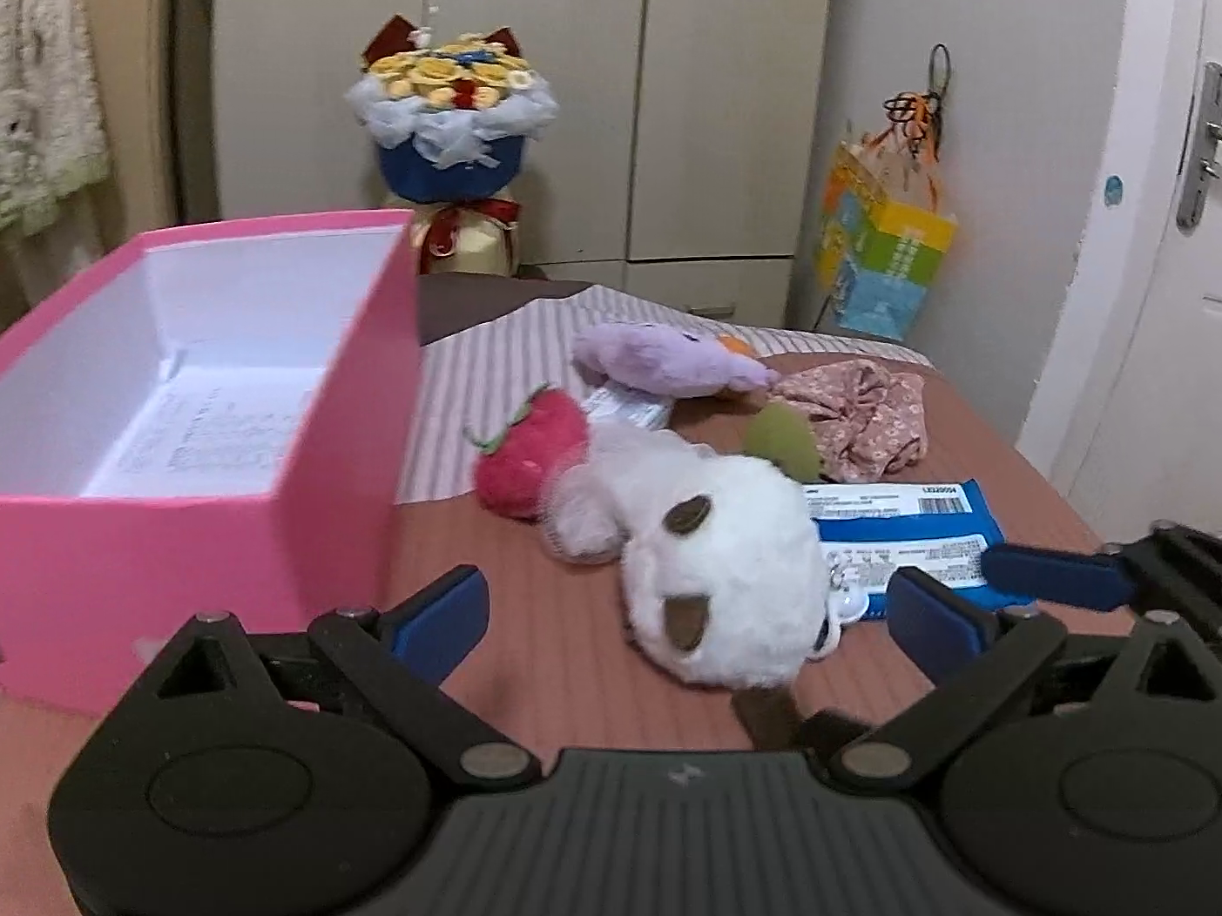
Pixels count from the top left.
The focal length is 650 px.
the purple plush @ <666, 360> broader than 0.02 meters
yes

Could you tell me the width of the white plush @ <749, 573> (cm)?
7.8 centimeters

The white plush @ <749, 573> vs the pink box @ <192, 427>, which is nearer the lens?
the white plush

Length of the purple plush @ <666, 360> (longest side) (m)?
0.123 meters

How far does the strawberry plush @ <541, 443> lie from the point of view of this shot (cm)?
29.1 centimeters

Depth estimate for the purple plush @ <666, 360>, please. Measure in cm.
35.0 centimeters

